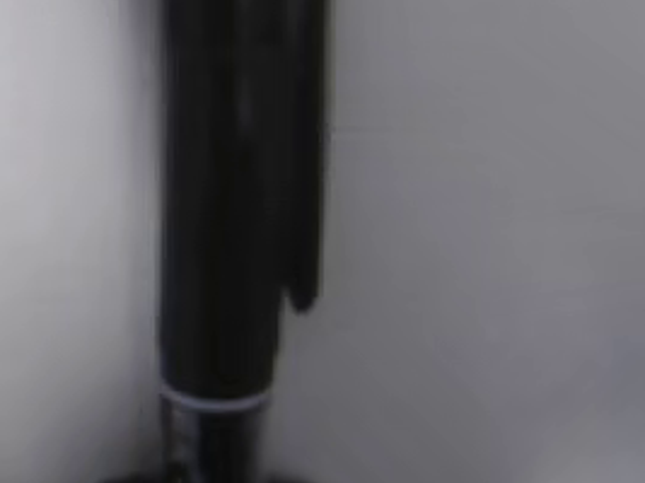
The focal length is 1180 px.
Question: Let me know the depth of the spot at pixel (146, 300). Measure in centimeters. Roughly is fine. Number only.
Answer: 11

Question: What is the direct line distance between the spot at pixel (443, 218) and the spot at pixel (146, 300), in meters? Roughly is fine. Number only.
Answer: 0.03

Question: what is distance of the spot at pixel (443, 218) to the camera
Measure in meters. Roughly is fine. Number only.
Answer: 0.11

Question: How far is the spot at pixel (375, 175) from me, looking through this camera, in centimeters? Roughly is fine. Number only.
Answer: 11

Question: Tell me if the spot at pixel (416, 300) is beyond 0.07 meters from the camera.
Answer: yep

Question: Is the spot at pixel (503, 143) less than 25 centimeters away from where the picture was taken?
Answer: yep

